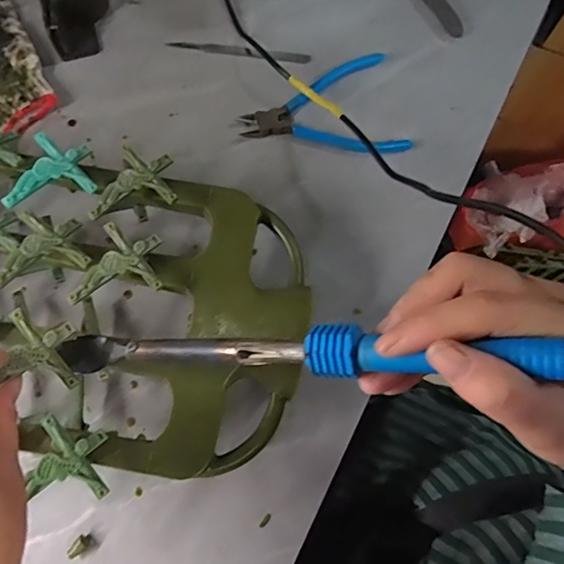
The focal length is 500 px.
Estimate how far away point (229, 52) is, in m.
0.480
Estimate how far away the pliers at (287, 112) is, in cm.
45.1
